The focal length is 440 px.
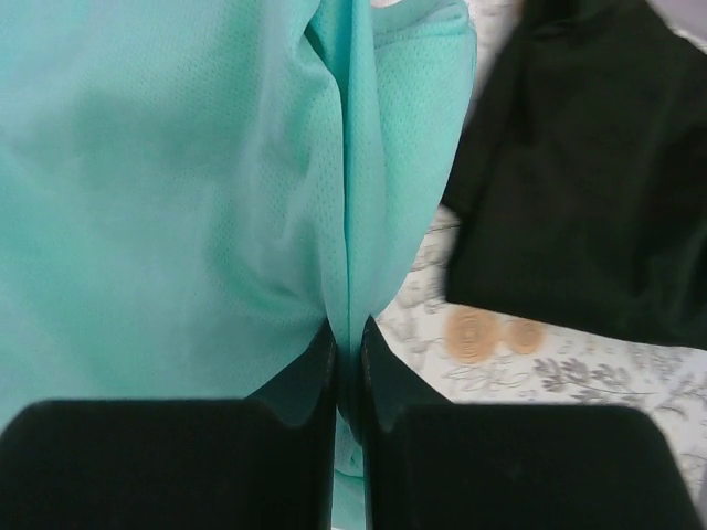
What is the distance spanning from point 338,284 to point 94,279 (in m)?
0.114

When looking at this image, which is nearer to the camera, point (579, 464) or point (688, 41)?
point (579, 464)

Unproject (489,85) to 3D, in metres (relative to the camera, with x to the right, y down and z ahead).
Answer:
(0.077, -0.104, 0.244)

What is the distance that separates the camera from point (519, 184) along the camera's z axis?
9.19 inches

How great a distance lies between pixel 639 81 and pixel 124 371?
0.311 metres

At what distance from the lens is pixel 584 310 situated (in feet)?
0.861

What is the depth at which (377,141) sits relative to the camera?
0.125 m

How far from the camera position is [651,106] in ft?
0.839

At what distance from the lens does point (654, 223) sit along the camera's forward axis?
261 mm

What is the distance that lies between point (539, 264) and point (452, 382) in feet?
0.290

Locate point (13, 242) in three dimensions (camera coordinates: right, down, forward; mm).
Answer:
(-133, -11, 167)

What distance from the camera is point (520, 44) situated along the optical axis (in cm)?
23.8

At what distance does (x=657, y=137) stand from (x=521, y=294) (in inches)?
5.00

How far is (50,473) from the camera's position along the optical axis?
0.030 meters

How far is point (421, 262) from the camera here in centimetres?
25.3

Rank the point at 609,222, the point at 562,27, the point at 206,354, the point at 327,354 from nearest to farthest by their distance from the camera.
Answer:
1. the point at 327,354
2. the point at 206,354
3. the point at 562,27
4. the point at 609,222

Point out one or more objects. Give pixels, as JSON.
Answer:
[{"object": "teal fabric", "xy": [200, 177]}]

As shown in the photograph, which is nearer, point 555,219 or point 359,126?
point 359,126
